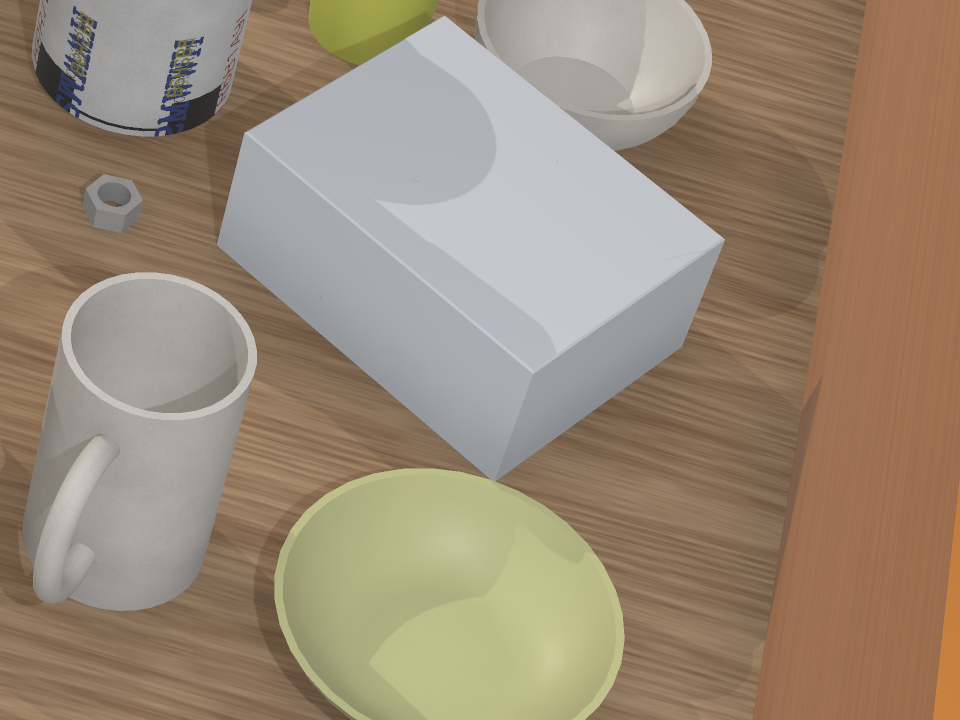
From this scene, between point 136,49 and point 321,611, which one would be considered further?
point 136,49

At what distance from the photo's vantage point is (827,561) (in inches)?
45.26

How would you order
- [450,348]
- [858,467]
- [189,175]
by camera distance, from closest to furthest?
[858,467]
[450,348]
[189,175]

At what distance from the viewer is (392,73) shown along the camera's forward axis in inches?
51.19

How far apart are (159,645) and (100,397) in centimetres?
11.1

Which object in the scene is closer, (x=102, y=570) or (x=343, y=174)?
(x=102, y=570)

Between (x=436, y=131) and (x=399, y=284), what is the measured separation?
0.243 feet

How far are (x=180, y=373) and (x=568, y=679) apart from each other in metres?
0.172

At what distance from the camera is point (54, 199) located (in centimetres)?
130.4

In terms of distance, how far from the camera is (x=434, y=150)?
1.277 m

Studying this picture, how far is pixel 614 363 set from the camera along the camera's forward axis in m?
1.276

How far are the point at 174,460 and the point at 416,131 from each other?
0.699 ft

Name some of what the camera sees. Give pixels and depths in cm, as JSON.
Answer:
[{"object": "bowl", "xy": [447, 602], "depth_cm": 121.1}, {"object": "mug", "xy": [130, 459], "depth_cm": 112.1}]

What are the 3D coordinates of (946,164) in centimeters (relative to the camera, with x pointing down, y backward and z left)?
(-6.6, -114.6, -15.7)

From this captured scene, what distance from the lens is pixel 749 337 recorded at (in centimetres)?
133.9

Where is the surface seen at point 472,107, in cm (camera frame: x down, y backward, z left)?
(-9.6, -129.8, 0.3)

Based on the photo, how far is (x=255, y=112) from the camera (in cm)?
136.1

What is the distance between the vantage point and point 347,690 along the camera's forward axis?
117.0cm
